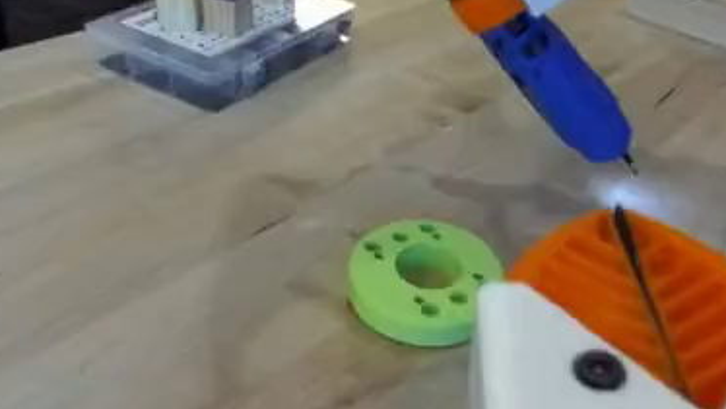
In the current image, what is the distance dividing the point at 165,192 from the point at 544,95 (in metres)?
0.247

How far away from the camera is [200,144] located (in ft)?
1.698

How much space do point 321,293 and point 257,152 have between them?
0.151 m

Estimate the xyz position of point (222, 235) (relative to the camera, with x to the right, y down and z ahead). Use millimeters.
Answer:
(-84, 19, 440)

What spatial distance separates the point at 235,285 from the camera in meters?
0.405

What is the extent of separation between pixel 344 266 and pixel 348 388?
90 mm

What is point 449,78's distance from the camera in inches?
24.98

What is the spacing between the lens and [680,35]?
768 mm

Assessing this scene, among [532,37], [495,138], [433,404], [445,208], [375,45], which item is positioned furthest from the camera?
[375,45]

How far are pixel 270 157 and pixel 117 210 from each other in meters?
0.108

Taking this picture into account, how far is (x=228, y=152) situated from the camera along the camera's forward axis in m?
0.513

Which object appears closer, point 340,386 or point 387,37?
point 340,386

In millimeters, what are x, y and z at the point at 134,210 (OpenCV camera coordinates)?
(-138, 3, 454)

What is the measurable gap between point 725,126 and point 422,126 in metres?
0.278

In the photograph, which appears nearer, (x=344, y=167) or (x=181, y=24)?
(x=344, y=167)

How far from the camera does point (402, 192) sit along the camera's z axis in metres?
0.487

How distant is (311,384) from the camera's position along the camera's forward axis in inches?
13.88

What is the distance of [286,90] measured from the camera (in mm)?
594

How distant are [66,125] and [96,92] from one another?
0.051 metres

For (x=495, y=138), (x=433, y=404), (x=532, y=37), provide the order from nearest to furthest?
(x=433, y=404) → (x=532, y=37) → (x=495, y=138)

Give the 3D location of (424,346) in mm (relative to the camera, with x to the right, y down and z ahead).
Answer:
(33, 75, 374)

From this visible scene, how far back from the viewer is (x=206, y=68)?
544mm

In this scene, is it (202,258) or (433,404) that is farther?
(202,258)
